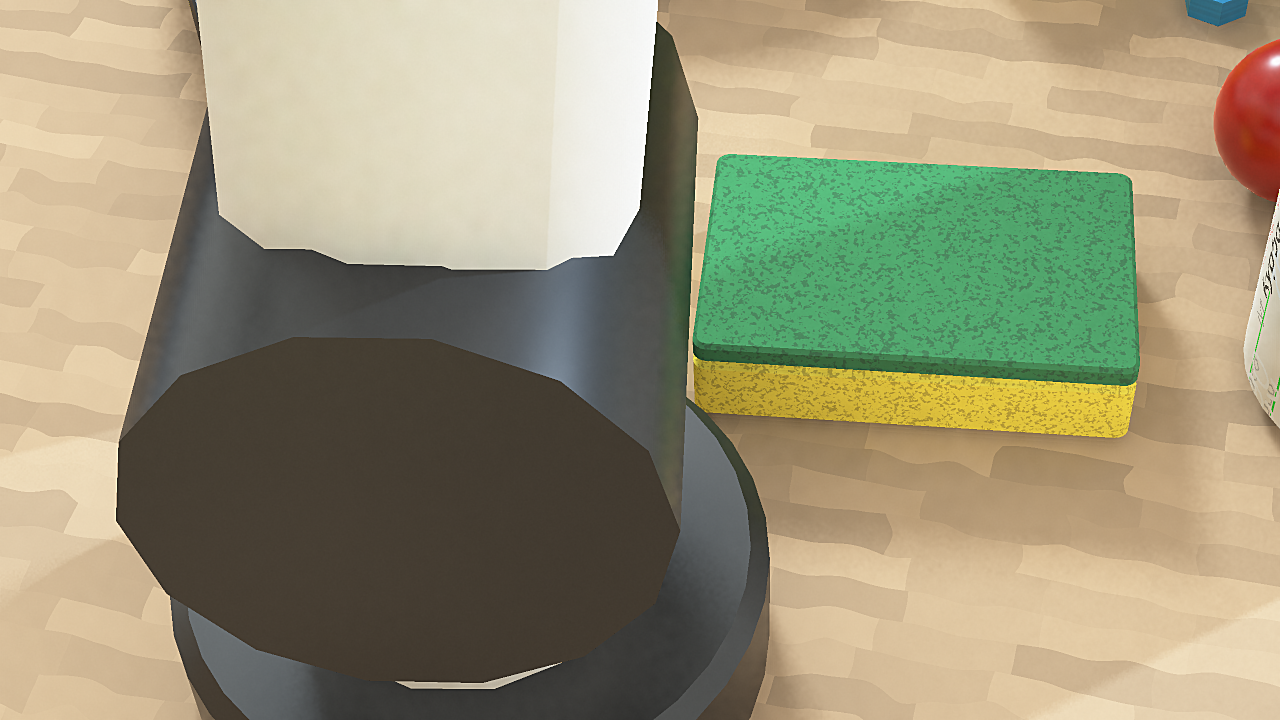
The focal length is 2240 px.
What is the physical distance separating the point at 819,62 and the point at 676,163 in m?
0.21

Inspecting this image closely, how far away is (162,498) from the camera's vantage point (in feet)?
1.25

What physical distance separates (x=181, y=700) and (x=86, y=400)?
95 mm

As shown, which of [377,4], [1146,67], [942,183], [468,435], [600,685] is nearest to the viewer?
[377,4]

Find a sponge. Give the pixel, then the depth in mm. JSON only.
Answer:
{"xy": [919, 295], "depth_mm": 528}

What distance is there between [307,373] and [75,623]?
17.8 centimetres

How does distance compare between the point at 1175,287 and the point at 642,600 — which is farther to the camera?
the point at 1175,287

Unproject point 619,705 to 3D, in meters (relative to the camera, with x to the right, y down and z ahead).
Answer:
(-0.004, 0.068, 0.443)

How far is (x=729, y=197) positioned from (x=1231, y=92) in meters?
0.13

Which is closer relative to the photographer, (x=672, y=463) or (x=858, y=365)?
(x=672, y=463)

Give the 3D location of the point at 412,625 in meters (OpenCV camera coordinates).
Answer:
(-0.041, 0.048, 0.404)

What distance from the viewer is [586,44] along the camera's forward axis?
13.27 inches

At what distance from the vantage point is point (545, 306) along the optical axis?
1.185ft

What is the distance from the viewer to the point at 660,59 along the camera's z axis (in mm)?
426

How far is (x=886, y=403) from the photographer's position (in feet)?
1.73

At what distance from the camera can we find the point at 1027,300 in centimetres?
52.5

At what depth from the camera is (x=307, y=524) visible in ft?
1.26

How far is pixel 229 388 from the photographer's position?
358mm
